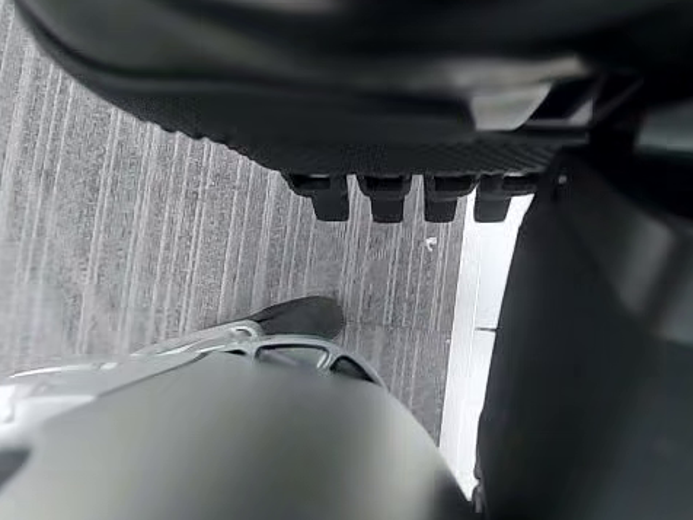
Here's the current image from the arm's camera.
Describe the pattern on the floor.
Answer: Light and dark grey streaky stripes
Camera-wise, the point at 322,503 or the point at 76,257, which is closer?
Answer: the point at 322,503
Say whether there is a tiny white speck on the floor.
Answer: Yes, there is a tiny white speck on the floor.
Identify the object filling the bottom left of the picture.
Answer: It is a smooth, rounded silver-grey object with a raised rim that has openings in it.
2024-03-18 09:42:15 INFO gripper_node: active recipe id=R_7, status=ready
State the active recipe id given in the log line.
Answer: R_7
